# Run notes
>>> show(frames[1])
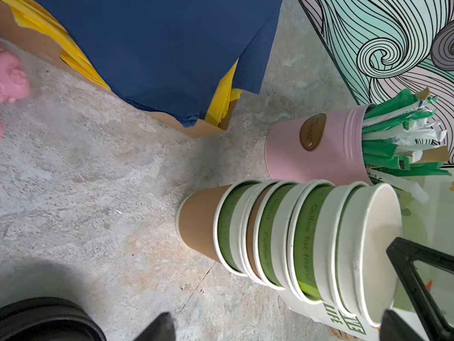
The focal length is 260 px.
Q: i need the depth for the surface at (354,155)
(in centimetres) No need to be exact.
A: 29 cm
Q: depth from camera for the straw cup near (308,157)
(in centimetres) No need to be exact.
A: 35 cm
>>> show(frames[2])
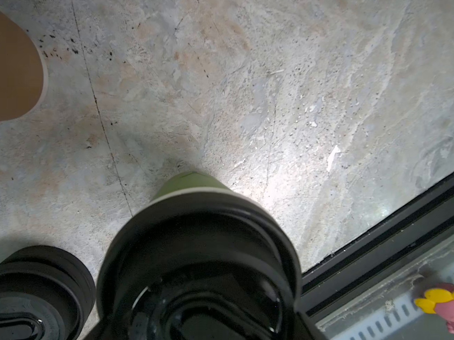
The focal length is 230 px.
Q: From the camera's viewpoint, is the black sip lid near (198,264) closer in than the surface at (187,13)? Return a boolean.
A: true
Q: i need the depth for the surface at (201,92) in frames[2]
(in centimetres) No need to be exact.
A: 19 cm
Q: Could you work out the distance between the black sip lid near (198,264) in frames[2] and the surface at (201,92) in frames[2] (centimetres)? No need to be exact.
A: 15 cm
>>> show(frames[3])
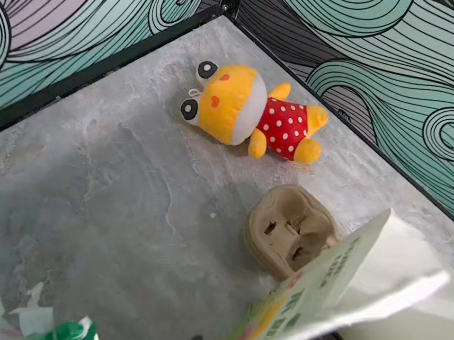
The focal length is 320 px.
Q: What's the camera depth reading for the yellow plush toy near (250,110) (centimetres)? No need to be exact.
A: 45 cm
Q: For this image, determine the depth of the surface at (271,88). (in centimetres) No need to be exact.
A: 57 cm
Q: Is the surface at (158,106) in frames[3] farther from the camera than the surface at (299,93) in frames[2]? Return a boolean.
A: true
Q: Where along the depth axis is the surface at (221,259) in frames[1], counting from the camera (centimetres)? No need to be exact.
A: 24 cm
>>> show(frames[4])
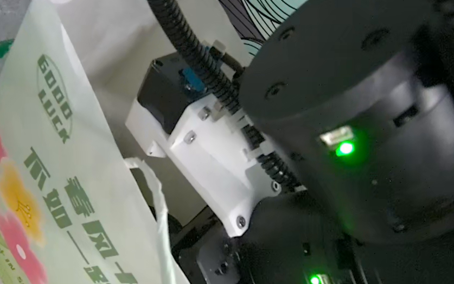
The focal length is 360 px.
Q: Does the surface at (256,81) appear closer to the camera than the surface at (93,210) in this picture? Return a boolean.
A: true
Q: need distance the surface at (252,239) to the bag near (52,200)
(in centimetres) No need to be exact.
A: 11 cm
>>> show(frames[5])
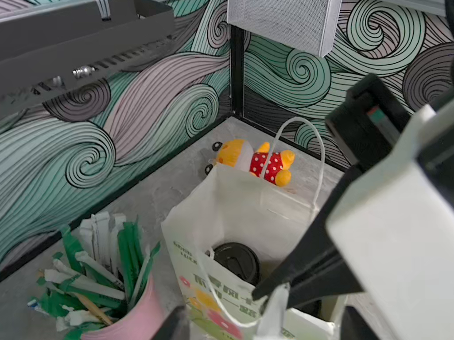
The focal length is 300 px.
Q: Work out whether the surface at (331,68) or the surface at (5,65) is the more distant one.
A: the surface at (331,68)
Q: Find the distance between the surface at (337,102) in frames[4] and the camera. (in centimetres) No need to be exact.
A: 9 cm
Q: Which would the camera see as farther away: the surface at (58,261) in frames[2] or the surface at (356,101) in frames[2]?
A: the surface at (356,101) in frames[2]
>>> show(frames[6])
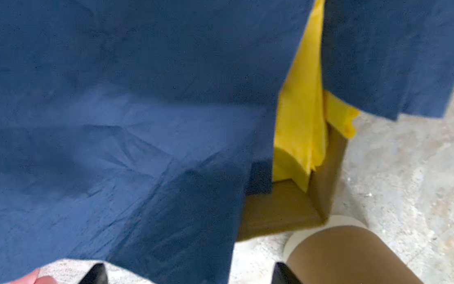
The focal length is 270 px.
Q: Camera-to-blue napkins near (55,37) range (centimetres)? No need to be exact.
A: 8 cm
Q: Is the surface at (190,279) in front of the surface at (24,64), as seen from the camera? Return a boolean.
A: false
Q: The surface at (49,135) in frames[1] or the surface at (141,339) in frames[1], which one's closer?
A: the surface at (141,339) in frames[1]
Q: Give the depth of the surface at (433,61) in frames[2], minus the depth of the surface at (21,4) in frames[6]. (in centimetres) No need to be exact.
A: 15 cm
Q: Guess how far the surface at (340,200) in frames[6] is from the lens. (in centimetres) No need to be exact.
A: 19 cm
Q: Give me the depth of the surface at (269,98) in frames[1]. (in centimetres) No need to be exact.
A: 42 cm
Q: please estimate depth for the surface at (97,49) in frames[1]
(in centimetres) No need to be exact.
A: 22 cm
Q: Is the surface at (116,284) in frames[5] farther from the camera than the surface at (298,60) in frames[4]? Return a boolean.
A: true
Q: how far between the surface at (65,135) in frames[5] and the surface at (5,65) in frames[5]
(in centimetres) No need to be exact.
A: 29 cm
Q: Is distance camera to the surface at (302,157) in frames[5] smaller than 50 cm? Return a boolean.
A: false
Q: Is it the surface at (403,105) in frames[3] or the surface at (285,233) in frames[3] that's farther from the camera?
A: the surface at (403,105) in frames[3]
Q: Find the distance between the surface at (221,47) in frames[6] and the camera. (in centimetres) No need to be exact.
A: 9 cm
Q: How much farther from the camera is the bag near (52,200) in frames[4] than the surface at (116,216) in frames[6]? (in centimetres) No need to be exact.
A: 8 cm
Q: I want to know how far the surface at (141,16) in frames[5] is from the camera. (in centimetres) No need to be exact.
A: 57 cm
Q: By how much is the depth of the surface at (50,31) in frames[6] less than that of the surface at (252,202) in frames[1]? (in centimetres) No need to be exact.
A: 14 cm
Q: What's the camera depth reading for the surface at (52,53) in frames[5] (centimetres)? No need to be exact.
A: 39 cm
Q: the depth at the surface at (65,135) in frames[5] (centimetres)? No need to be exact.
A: 63 cm
